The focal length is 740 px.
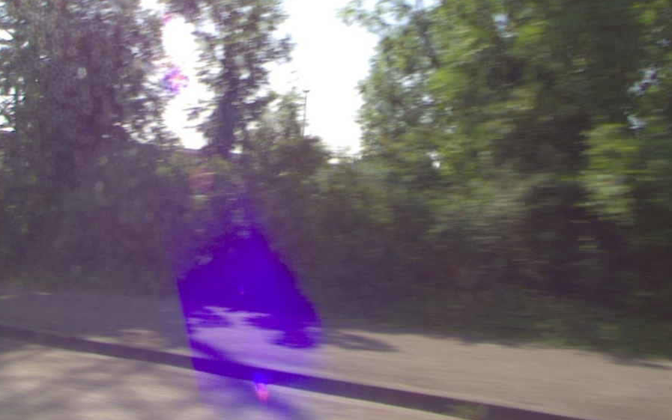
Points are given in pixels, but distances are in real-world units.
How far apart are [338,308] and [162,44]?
6.28 meters

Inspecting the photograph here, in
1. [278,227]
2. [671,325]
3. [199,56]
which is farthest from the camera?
[199,56]

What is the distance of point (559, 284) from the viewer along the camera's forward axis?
8.00 meters

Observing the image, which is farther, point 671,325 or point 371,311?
point 371,311

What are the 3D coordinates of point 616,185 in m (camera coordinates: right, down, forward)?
(2.60, -0.23, 7.54)

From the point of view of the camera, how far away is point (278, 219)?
8.91 metres

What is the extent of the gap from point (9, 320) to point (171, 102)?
6.04m

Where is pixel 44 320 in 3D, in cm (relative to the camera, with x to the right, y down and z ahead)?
(-314, 116, 757)

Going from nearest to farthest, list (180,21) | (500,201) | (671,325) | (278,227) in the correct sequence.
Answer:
1. (671,325)
2. (500,201)
3. (278,227)
4. (180,21)

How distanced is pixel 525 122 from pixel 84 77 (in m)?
6.58

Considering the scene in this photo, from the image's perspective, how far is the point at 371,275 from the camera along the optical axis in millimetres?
8410

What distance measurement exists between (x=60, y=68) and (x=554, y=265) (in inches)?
318

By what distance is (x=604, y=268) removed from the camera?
7.88 metres

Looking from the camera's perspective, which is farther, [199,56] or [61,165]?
[199,56]

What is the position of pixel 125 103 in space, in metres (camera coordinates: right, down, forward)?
(-4.05, -1.97, 13.68)

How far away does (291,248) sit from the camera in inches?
362

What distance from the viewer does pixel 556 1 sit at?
33.8 ft

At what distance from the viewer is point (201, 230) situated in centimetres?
969

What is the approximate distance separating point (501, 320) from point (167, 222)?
5.76 m

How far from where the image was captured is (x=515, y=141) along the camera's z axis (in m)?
8.45

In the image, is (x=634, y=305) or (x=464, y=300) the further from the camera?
(x=464, y=300)

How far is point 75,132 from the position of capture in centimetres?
1187

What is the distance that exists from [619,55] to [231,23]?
5.36m
